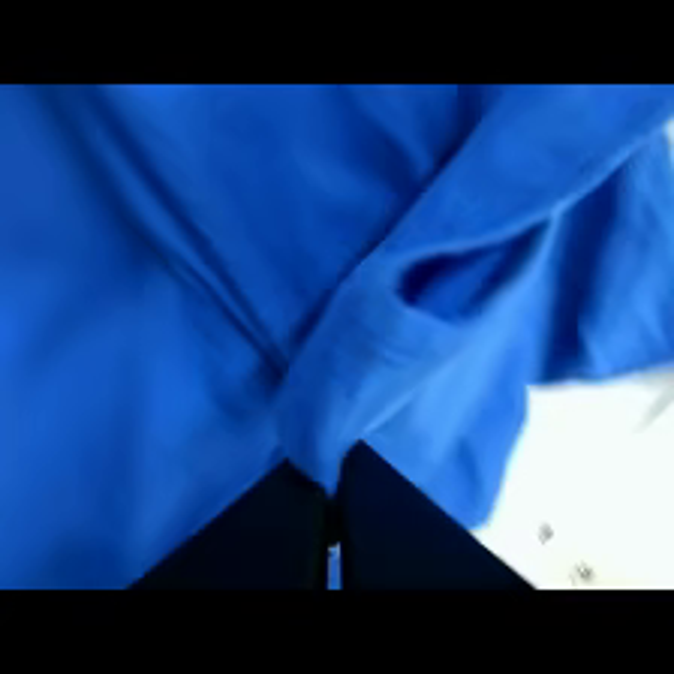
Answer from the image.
What's the range from the camera to the point at column 516, row 503? Tell me briefly. -> Close to 38.7cm.
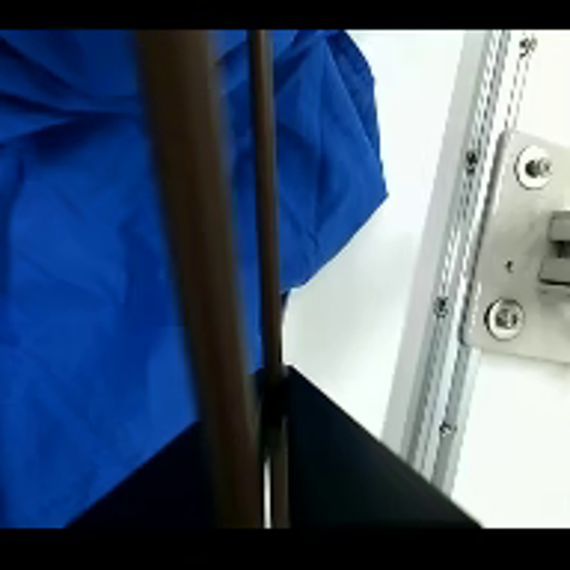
What's the range from the camera to the point at column 72, row 336? Tell me briefly. -> Close to 25.6cm.
